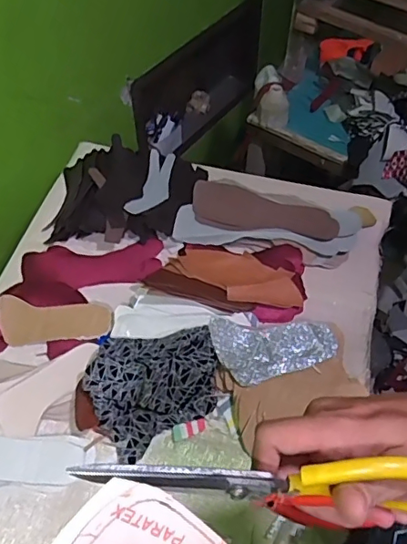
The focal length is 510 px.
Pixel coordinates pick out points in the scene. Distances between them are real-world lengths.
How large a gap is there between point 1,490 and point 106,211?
1.398 feet

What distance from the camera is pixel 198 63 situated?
1885mm

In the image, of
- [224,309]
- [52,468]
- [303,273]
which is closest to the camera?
[52,468]

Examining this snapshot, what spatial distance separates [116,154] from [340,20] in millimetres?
575

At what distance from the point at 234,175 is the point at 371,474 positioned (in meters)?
0.763

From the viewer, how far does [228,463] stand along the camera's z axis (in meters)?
0.700

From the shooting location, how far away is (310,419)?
0.293 meters

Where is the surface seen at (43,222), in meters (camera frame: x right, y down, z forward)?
(-0.281, -0.088, 0.929)

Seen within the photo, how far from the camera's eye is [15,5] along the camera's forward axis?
3.477 ft

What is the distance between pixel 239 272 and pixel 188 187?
0.187 meters

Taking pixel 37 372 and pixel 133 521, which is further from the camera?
pixel 37 372

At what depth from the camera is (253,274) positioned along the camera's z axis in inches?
32.44

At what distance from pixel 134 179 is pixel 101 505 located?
27.42 inches

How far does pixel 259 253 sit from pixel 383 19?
2.400ft

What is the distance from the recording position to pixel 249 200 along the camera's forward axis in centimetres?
91.0

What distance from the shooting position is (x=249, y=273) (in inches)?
32.47

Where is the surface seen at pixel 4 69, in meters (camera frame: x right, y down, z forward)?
(-0.428, -0.437, 1.135)

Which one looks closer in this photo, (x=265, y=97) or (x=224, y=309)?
(x=224, y=309)

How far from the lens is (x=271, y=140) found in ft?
4.193

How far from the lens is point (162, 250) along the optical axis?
88.9cm

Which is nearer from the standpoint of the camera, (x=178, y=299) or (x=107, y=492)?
(x=107, y=492)

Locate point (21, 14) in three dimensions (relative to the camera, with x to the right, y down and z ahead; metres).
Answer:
(-0.372, -0.531, 1.077)

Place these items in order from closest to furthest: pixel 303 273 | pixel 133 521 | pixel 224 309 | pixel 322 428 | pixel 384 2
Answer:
1. pixel 133 521
2. pixel 322 428
3. pixel 224 309
4. pixel 303 273
5. pixel 384 2
